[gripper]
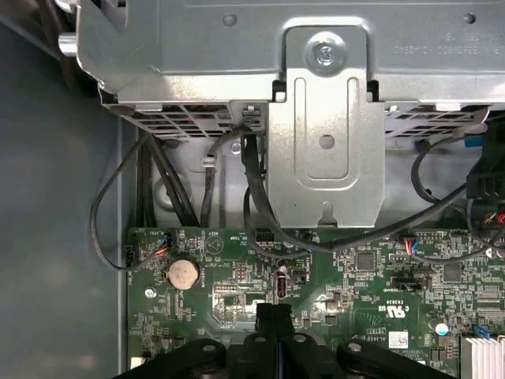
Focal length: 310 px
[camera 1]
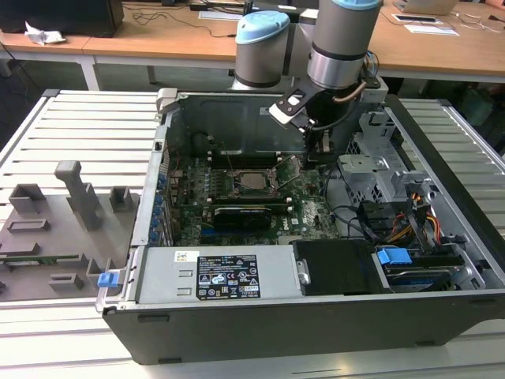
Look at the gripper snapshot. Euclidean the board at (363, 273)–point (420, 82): 128 mm
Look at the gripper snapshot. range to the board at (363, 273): 210 mm
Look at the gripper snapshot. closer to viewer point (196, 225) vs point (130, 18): point (130, 18)
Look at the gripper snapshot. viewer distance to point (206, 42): 131 mm
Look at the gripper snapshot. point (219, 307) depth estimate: 212 mm
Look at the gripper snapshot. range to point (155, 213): 230 mm
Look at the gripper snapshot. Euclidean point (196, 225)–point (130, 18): 135 mm
